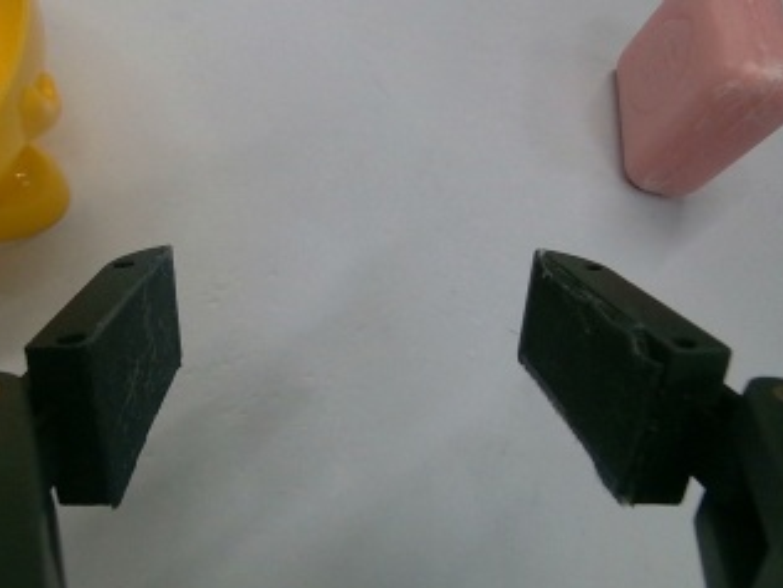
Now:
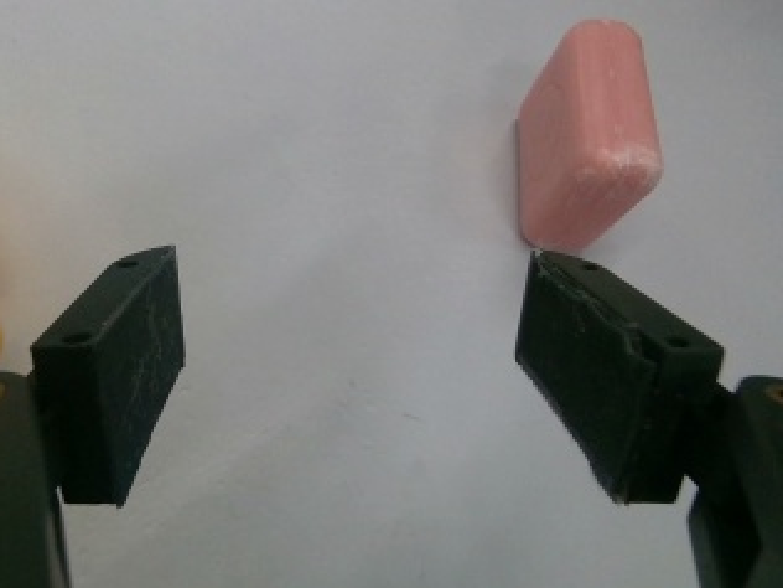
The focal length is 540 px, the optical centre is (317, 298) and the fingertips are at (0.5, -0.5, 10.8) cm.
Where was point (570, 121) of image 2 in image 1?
[703, 43]
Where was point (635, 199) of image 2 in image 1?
[775, 125]
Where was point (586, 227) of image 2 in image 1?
[708, 159]
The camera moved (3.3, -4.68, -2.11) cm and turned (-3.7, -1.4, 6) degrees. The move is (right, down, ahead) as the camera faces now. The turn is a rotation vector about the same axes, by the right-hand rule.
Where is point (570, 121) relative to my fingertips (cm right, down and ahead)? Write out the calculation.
Match in image 1: (703, 43)
Lens distortion: small
Corrected for the turn = (703, 43) rotated by (3.7, 1.4, -6) degrees = (705, -49)
Shift in y = -49 - 121 = -170 px
Pixels from centre = -49 - 298 = -347 px
Depth = (focal length × move down - pixels from centre × move ahead) / shift = (540 × (-4.68) - (-347) × (-2.11)) / (-170) = (-2527.2 - 732.17) / (-170) = -3259.37 / (-170) = 19.2 cm
Right of the camera = (x - centre x) × depth / focal length = (570 - 317) × 19.2 / 540 = 9.0 cm
Down from the camera = (y - centre y) × depth / focal length = (121 - 298) × 19.2 / 540 = -6.3 cm
Offset = (right, down, depth) - fingertips = (9.0, -6.3, 19.2) - (0.5, -0.5, 10.8) = (8.5, -5.8, 8.4) cm
Would closing now pinch that exact spot? no
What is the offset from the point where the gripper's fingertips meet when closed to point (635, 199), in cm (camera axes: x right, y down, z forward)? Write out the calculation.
Match in image 1: (775, 125)
Lens distortion: small
Corrected for the turn = (775, 125) rotated by (3.7, 1.4, -6) degrees = (787, 31)
Shift in y = 31 - 199 = -168 px
Pixels from centre = 31 - 298 = -267 px
Depth = (focal length × move down - pixels from centre × move ahead) / shift = (540 × (-4.68) - (-267) × (-2.11)) / (-168) = (-2527.2 - 563.37) / (-168) = -3090.57 / (-168) = 18.4 cm
Right of the camera = (x - centre x) × depth / focal length = (635 - 317) × 18.4 / 540 = 10.8 cm
Down from the camera = (y - centre y) × depth / focal length = (199 - 298) × 18.4 / 540 = -3.4 cm
Offset = (right, down, depth) - fingertips = (10.8, -3.4, 18.4) - (0.5, -0.5, 10.8) = (10.3, -2.9, 7.6) cm
Would closing now pinch that exact spot? no
